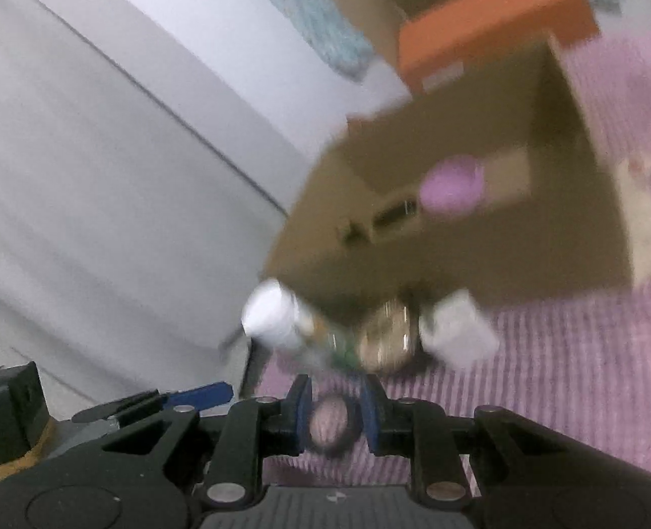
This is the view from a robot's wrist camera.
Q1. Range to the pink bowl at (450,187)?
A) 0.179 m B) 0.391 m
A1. B

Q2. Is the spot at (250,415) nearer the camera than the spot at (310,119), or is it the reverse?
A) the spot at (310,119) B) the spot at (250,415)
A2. B

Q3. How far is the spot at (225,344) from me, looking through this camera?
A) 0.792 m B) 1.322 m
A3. B

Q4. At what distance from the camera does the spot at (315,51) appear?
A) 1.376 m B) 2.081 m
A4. A

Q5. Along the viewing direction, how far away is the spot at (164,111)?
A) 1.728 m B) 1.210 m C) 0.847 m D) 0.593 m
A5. B

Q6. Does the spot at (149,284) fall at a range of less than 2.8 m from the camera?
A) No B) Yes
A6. B

